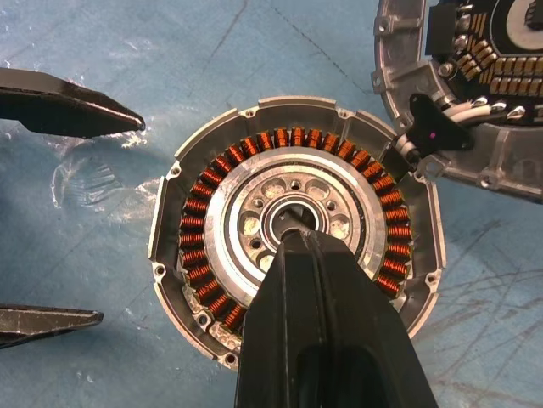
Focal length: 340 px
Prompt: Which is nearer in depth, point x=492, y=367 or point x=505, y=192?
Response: Point x=505, y=192.

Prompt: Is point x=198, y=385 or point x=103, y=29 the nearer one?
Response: Point x=198, y=385.

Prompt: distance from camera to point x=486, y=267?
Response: 13.1 cm.

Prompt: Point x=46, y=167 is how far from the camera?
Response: 15.5 cm.

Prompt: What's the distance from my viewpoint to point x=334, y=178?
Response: 11.8 cm.

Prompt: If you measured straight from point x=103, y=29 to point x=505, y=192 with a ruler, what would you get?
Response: 20.4 cm.

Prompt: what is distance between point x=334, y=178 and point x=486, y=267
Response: 7.2 cm.

